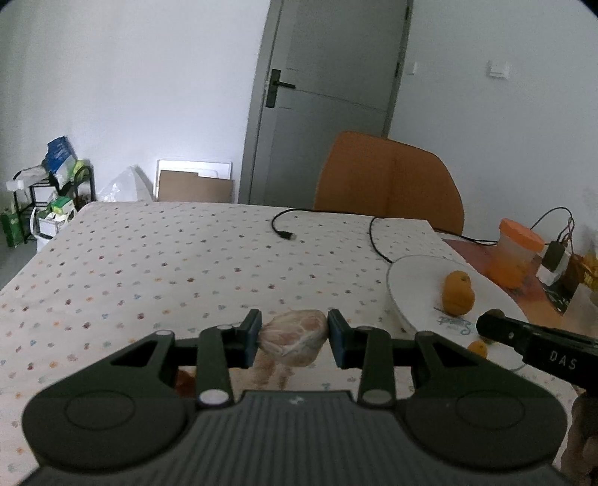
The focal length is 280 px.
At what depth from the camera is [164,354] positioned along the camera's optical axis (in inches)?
3.08

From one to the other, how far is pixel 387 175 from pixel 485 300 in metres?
0.499

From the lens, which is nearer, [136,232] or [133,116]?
[136,232]

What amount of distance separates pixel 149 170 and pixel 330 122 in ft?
3.708

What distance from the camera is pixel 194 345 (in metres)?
0.095

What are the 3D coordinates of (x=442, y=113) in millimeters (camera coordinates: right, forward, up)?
(714, 1117, 674)

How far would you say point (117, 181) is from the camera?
1257 millimetres

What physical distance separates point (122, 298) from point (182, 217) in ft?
0.654

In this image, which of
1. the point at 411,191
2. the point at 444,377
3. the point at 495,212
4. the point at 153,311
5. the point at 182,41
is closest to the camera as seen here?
the point at 444,377

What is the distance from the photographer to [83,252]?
0.280m

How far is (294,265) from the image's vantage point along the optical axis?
0.342 metres

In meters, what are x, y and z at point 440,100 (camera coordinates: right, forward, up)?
(0.720, 1.121, 0.758)

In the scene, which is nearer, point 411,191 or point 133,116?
point 411,191

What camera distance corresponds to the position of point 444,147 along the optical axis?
113.5cm

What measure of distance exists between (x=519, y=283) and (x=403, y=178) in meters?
0.445

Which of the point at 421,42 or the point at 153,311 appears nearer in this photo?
the point at 153,311

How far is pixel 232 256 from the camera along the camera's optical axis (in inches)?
13.26

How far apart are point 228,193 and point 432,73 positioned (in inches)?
53.41

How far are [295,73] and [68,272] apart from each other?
1528 mm

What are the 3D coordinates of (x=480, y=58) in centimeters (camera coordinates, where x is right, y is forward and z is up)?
(80.3, 79.9, 84.5)

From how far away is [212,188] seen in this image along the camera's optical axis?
1532mm

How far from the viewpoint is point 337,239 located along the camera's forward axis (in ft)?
1.407

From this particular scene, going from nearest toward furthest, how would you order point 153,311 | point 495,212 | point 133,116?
point 153,311, point 495,212, point 133,116
